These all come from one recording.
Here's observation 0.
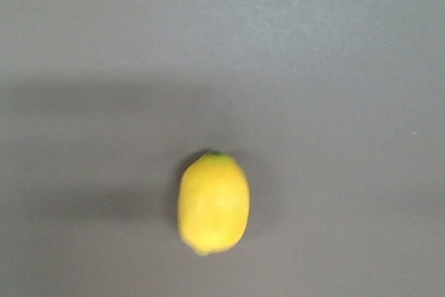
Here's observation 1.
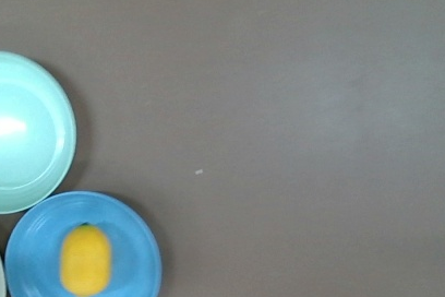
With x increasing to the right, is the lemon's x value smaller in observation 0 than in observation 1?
No
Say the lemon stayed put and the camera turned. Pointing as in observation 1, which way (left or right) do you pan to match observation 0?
Left
